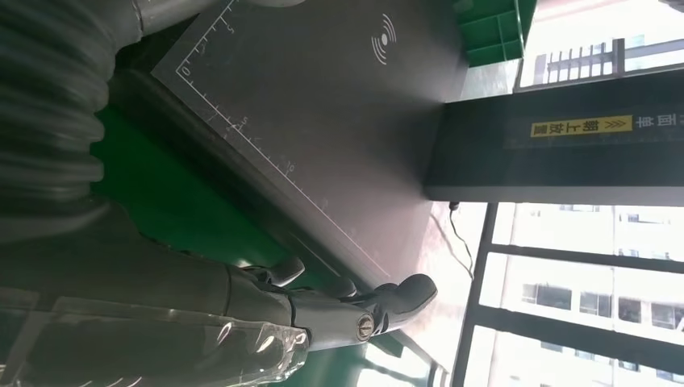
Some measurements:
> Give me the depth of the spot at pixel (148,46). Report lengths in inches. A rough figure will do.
8 in.
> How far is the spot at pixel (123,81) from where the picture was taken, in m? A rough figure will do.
0.19 m.
